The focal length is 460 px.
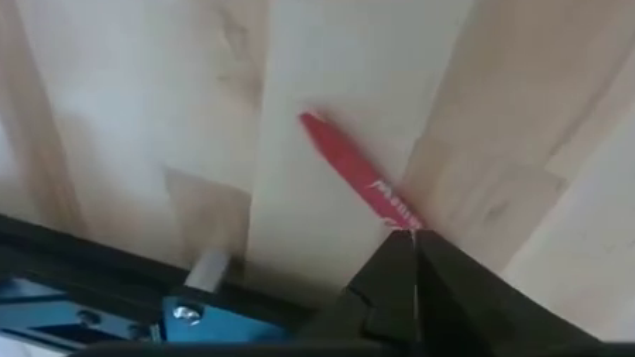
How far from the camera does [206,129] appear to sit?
142 millimetres

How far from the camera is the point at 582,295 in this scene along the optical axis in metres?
0.15

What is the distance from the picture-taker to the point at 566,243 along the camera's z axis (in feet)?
0.44

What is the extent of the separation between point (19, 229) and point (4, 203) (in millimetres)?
11

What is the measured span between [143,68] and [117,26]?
0.041 feet

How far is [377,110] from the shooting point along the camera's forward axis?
121 millimetres

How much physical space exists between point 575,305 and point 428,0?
0.389 feet

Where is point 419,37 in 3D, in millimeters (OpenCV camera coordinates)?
(24, -33, 105)

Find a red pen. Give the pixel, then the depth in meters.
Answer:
(357, 172), 0.135 meters

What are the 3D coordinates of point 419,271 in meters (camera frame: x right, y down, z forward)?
(0.020, 0.018, 0.087)

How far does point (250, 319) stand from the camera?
0.17 meters

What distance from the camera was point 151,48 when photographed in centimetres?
12.8

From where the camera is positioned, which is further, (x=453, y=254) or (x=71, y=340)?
(x=71, y=340)

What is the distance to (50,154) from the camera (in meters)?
0.17

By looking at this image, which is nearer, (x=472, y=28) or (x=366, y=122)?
(x=472, y=28)

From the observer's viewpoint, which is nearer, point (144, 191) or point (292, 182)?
point (292, 182)

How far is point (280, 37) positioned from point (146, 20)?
0.117 feet

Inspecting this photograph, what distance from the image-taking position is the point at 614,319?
0.15 metres
